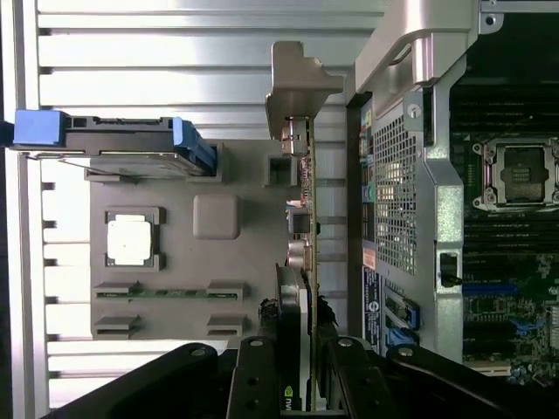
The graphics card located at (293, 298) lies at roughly 0.135 meters from the camera.
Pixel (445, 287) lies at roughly 0.199 meters from the camera.
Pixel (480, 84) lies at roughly 0.345 meters from the camera.
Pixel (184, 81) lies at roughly 0.361 meters from the camera.
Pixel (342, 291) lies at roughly 0.366 meters from the camera.
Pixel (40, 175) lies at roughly 0.359 meters from the camera.
